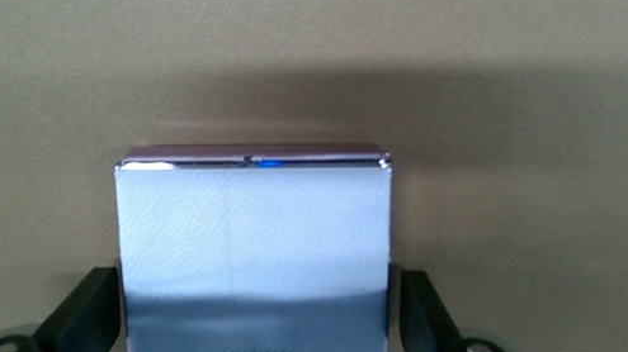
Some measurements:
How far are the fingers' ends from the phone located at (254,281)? 0.035 m from the fingertips.
